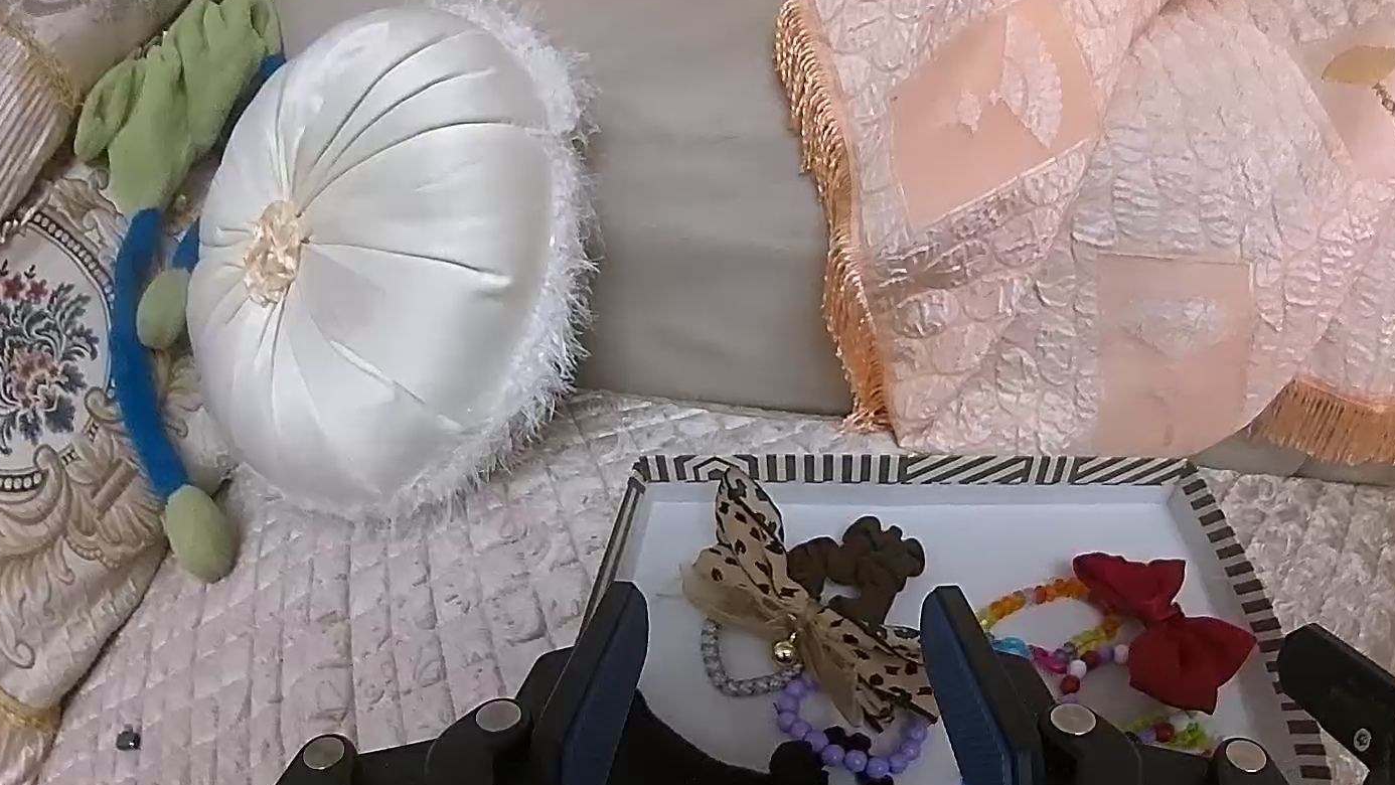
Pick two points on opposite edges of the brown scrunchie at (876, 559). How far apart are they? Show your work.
Physical span ~ 4.7 cm
Opposite edges: (818, 537), (899, 591)
Apparent span = sqrt((899 - 818)**2 + (591 - 537)**2) = 97 px
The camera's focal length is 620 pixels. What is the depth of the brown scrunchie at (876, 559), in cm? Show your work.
Depth = focal length * physical span / apparent span = 620 * 4.7 / 97 = 30.0 cm
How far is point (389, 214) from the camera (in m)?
0.28
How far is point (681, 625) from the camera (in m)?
0.29
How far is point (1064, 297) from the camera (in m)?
0.34
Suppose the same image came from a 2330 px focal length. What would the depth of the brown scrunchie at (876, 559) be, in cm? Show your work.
Depth = focal length * physical span / apparent span = 2330 * 4.7 / 97 = 112.9 cm
